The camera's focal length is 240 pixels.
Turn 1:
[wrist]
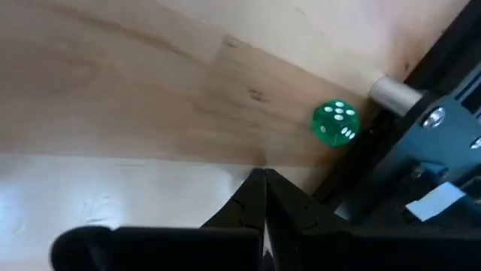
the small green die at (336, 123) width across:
1.9cm.
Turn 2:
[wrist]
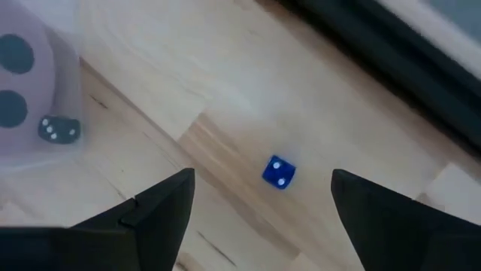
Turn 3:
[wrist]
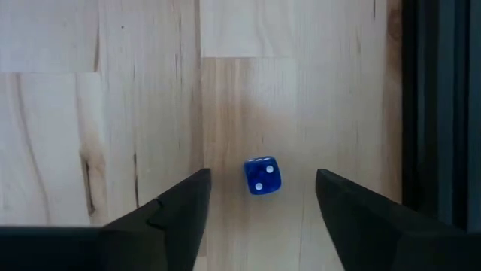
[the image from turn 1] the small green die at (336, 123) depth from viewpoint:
10.1cm.
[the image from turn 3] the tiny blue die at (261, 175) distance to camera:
10.1cm.
